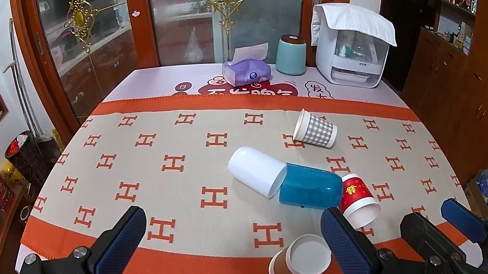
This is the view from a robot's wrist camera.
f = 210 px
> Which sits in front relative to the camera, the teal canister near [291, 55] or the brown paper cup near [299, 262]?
The brown paper cup
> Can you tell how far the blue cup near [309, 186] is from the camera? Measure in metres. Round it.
0.30 metres
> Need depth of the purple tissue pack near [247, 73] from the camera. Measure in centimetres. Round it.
62 centimetres
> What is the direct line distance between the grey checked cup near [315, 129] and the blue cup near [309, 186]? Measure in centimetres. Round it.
15 centimetres
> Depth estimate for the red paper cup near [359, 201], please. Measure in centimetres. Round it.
27 centimetres
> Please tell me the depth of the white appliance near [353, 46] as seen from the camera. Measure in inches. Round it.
22 inches
